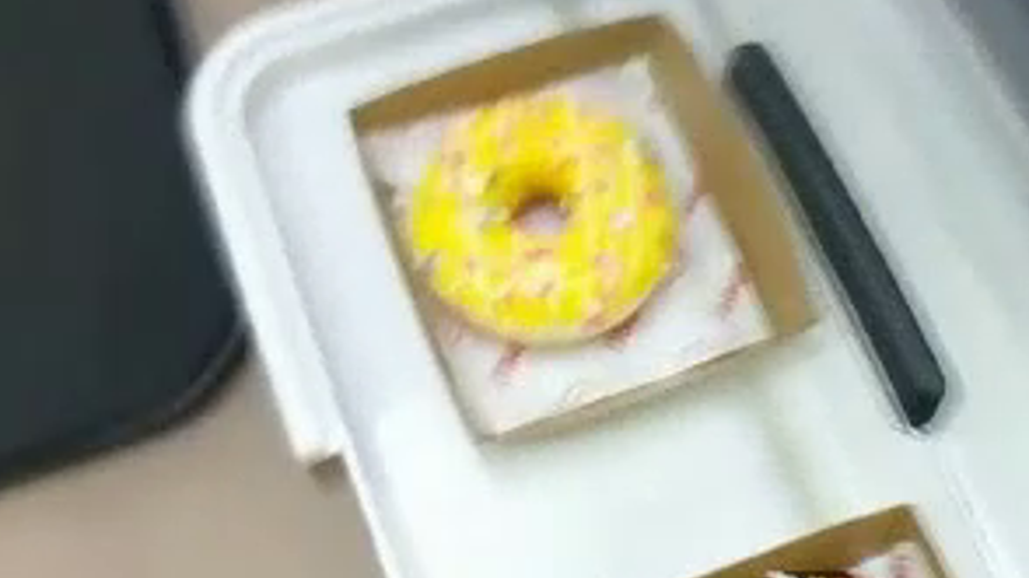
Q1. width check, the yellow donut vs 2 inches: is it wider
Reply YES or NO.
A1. YES

